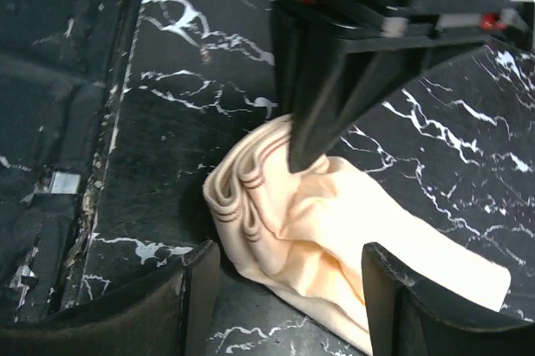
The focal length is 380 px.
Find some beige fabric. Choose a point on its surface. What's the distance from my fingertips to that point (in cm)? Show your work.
Where the fingertips would meet: at (288, 249), depth ~ 14.9 cm
Beige fabric: at (298, 220), depth ~ 18.4 cm
Ahead = object depth - fingertip depth = 18.4 - 14.9 = 3.5 cm
Right of the fingertips ~ 0.3 cm
Down from the fingertips ~ -1.0 cm
Total distance = sqrt(ahead**2 + right**2 + down**2) = sqrt(3.5**2 + 0.3**2 + (-1.0)**2) = 3.7 cm
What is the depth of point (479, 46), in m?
0.194
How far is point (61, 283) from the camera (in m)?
0.151
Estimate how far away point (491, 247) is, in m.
0.305
